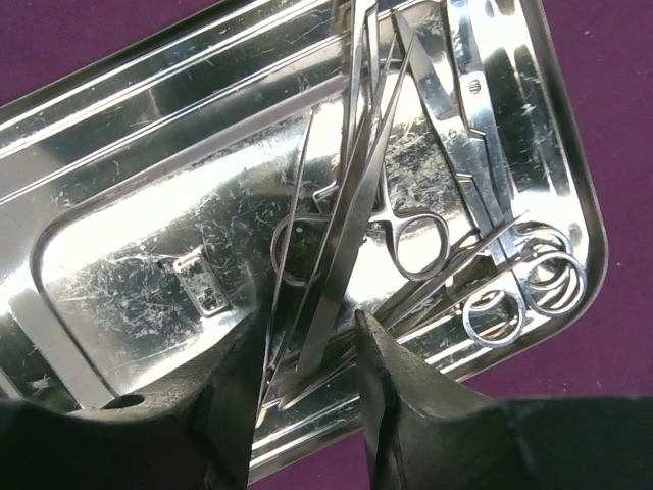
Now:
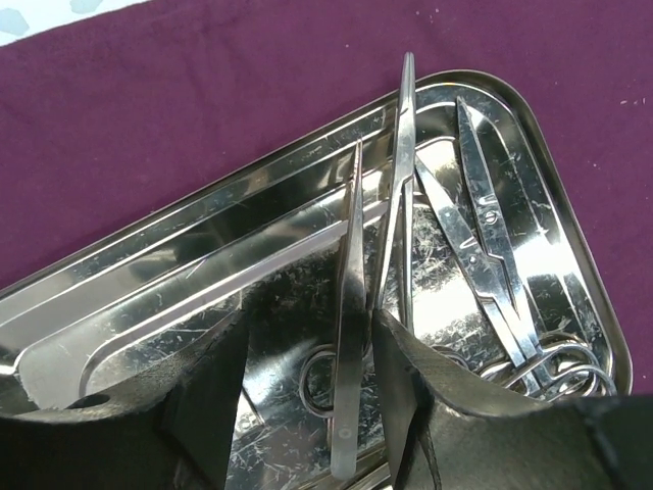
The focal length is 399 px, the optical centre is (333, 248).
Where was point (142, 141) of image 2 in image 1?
out of view
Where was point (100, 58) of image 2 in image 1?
out of view
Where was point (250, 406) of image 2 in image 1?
[217, 285]
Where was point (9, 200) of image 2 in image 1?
out of view
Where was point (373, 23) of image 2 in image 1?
out of view
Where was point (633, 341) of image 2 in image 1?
[608, 230]
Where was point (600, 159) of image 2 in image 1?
[595, 30]
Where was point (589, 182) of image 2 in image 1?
[580, 56]
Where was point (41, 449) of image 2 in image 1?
on the gripper
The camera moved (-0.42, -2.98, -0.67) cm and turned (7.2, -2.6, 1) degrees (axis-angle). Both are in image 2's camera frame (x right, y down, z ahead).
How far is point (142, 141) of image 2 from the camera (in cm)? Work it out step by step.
Same point in image 1: out of view, so can't triangulate
Depth by eye ≈ 14.9 cm
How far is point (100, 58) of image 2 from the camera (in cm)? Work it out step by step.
Same point in image 1: out of view, so can't triangulate
Depth by eye ≈ 14.5 cm
